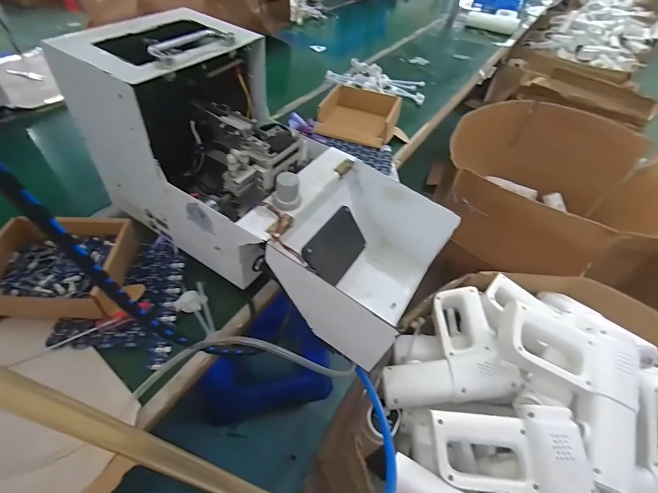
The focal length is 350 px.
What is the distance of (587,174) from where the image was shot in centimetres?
127.7

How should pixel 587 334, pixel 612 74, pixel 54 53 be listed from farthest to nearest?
1. pixel 612 74
2. pixel 587 334
3. pixel 54 53

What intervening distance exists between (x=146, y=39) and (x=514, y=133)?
4.255 feet

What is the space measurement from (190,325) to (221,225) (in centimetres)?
15.9

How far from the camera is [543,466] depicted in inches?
17.33

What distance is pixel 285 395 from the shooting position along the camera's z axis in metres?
1.095

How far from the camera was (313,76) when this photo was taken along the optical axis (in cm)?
167.3

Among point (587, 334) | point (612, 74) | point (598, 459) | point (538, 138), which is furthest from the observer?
point (612, 74)

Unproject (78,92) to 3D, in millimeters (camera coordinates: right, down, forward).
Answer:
(-324, -199, 443)

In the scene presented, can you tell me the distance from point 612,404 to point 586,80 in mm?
1731

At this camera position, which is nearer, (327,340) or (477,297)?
(327,340)

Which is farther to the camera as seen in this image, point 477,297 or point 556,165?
point 556,165

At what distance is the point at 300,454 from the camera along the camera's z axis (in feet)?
3.498

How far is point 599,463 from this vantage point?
0.452 m

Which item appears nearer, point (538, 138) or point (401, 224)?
point (401, 224)

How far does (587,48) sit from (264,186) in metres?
2.706

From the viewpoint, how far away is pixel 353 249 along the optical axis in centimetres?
53.6

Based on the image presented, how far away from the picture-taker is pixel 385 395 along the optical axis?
56.3 cm

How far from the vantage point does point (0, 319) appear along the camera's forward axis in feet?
1.498

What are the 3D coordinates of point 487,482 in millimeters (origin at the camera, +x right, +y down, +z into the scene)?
(198, 295, 449)

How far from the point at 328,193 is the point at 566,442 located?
1.433 ft

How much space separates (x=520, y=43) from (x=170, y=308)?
264.8 centimetres

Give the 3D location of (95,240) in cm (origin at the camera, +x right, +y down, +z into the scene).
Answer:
(-36.0, -1.0, 53.4)
